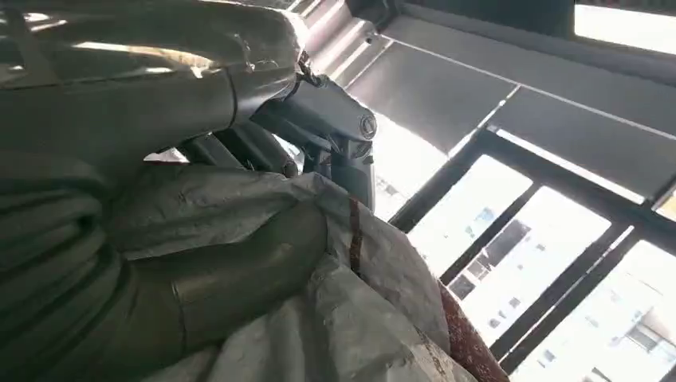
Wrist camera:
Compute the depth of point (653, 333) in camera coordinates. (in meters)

1.83 metres

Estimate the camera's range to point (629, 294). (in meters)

1.95 metres

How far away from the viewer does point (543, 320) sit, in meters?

2.12 metres

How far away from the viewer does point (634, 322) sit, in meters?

1.89 metres

